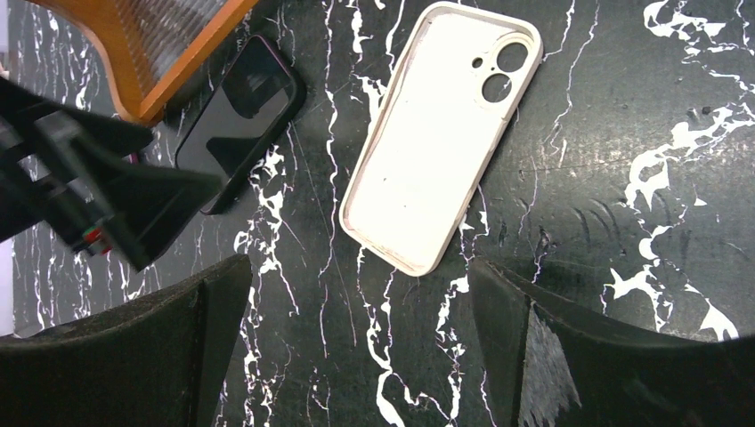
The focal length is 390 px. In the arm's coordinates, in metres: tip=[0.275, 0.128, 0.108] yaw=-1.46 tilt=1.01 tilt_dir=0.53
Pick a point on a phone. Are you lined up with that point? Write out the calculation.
Phone: pixel (253, 106)
Spot straight below the gripper: (448, 248)
Error right in the image ≈ -0.153 m
Error up in the image ≈ 0.107 m
Image right, in the arm's axes = (cos(yaw), sin(yaw)) = (cos(-1.46), sin(-1.46)) = (0.111, -0.994)
Image up, in the arm's axes = (-sin(yaw), cos(yaw)) = (0.994, 0.111)
Move = error right · image right + error up · image up = -0.153 · (0.111, -0.994) + 0.107 · (0.994, 0.111) = (0.089, 0.164) m
Goal = tip + move = (0.275, 0.128) + (0.089, 0.164) = (0.364, 0.292) m
Distance to move = √(0.089² + 0.164²) = 0.187 m
Lined up (within 0.02 m)? 0.187 ≥ 0.02, so no
